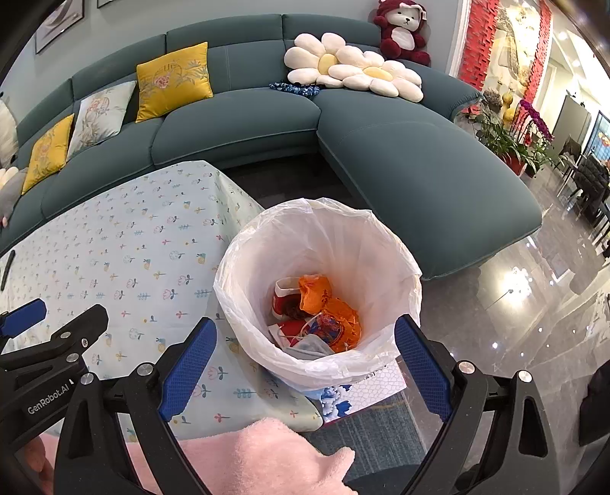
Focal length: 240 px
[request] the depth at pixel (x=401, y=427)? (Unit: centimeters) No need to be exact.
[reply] Approximately 52 centimeters.
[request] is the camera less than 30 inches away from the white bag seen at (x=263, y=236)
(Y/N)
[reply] Y.
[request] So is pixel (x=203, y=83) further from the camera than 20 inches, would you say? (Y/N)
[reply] Y.
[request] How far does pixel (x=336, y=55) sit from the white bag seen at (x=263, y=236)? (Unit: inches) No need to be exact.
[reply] Approximately 54 inches.
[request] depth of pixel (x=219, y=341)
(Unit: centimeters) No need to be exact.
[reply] Approximately 25 centimeters.
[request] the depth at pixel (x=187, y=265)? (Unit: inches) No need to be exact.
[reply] Approximately 12 inches.
